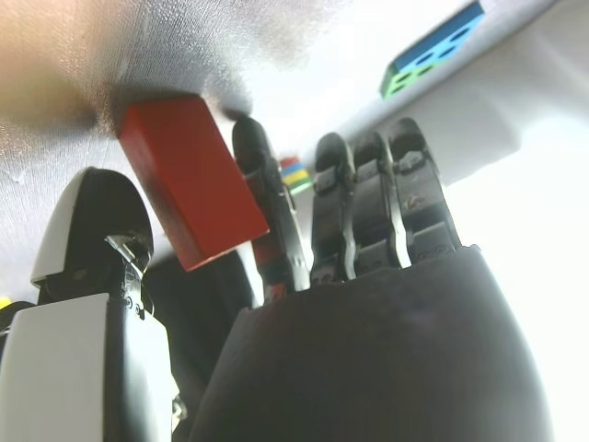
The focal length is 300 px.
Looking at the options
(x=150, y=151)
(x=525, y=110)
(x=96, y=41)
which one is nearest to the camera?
(x=96, y=41)

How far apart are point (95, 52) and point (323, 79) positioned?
0.116 metres

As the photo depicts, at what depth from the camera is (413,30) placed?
0.536 feet

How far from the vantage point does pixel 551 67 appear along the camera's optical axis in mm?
256

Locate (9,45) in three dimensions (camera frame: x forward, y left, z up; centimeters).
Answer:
(6.3, 6.6, 4.1)

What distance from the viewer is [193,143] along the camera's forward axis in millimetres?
110

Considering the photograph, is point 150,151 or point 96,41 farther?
point 150,151

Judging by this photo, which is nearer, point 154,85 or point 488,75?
point 154,85

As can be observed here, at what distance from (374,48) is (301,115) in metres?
0.064

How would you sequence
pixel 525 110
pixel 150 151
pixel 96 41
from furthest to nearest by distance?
1. pixel 525 110
2. pixel 150 151
3. pixel 96 41

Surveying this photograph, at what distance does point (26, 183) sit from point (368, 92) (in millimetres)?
212

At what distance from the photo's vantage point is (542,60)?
0.261 meters

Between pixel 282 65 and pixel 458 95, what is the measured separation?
266 millimetres

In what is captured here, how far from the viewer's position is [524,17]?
237 mm

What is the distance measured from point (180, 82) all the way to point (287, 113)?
0.093 metres

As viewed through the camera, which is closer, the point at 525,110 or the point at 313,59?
the point at 313,59

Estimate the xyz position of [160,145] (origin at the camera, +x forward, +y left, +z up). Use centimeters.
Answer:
(10.4, 5.3, 3.1)

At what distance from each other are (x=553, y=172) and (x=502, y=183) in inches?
1.87

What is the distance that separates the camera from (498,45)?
0.286 metres

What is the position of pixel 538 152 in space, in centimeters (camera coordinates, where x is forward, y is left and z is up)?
(29.2, -21.7, 8.0)

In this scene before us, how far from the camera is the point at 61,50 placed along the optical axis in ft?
0.232

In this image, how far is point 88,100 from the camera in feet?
0.301

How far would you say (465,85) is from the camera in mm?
316
